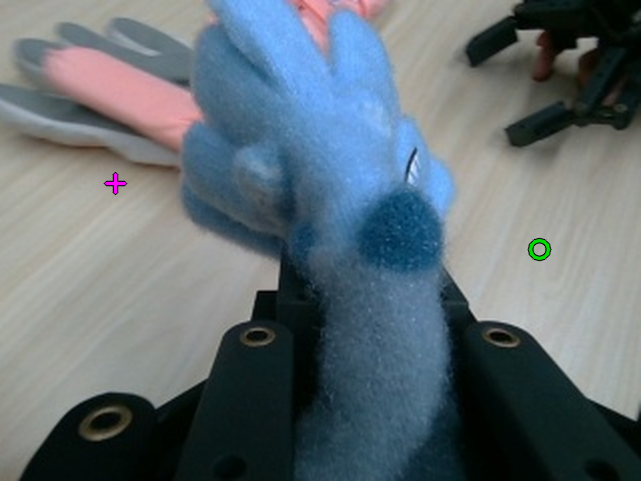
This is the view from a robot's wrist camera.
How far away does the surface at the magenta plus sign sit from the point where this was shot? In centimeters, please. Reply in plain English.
That's 25.6 cm.
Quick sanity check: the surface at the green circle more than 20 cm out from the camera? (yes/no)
yes
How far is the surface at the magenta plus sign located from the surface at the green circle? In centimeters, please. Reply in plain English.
Approximately 26.8 cm.
